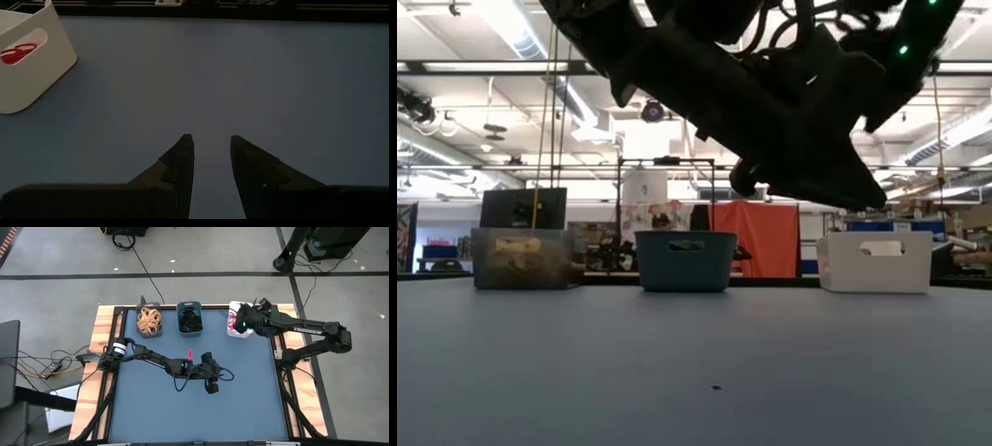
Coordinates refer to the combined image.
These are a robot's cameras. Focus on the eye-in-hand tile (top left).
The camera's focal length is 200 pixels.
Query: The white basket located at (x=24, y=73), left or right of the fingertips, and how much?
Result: For the white basket located at (x=24, y=73): 207 mm to the left.
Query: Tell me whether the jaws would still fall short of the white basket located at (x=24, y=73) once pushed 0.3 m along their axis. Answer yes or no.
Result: No.
